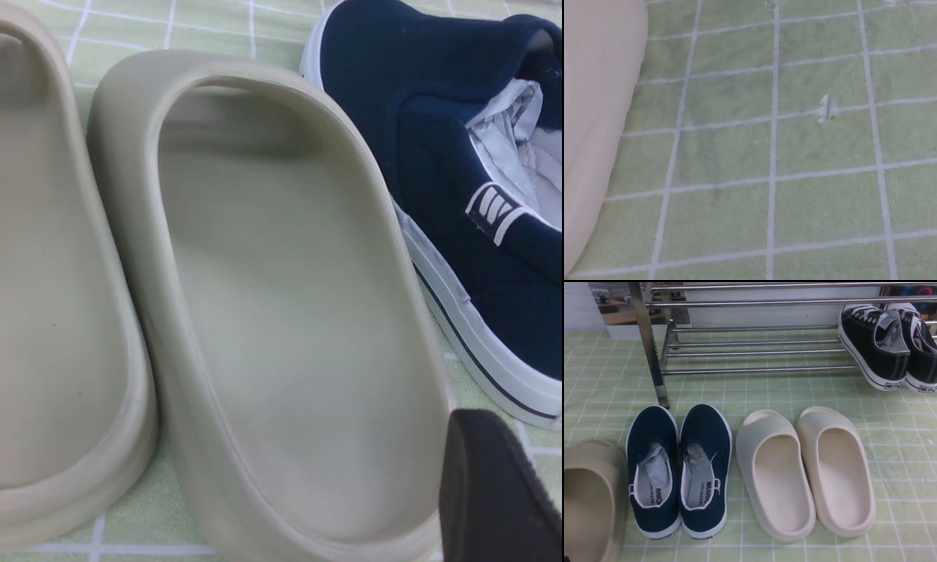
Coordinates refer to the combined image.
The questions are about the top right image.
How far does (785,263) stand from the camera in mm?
272

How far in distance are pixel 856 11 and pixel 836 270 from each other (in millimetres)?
172

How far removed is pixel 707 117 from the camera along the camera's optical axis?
0.34 m

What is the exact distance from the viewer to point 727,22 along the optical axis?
40.0 cm

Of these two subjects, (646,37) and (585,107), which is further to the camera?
(646,37)

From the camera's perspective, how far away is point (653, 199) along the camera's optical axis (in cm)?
31.2

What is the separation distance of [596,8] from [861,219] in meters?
0.17

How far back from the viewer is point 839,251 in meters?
0.27

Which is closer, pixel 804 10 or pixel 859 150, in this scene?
pixel 859 150

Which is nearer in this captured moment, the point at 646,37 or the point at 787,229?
the point at 787,229

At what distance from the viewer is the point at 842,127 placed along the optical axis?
319mm

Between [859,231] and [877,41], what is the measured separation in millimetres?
124

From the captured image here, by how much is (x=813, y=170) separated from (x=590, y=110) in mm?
105

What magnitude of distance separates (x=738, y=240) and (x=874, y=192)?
0.06m

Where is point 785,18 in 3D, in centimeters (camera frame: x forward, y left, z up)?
(39.0, -2.0, 7.0)

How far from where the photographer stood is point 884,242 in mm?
268

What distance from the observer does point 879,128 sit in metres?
0.31

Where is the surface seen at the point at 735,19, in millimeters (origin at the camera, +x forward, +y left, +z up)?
(400, 9, 71)

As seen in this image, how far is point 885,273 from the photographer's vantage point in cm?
25.9

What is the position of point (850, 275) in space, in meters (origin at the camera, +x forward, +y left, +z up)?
(0.262, -0.039, -0.053)

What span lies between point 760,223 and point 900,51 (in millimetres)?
126
